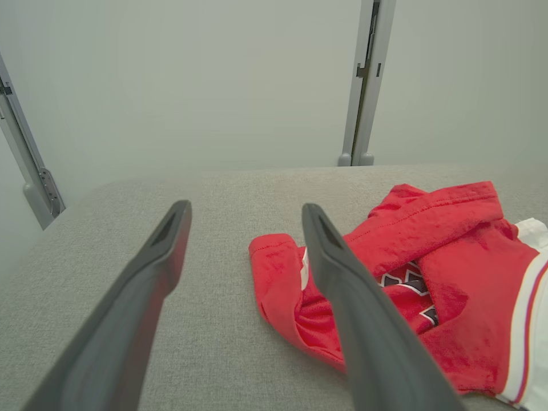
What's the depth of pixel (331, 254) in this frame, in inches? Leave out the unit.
3.3

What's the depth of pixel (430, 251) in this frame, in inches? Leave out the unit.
10.9

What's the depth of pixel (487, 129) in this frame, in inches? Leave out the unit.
35.5

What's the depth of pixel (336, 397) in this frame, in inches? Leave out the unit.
8.3

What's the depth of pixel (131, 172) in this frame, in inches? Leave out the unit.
33.4

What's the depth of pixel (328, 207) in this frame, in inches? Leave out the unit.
15.6

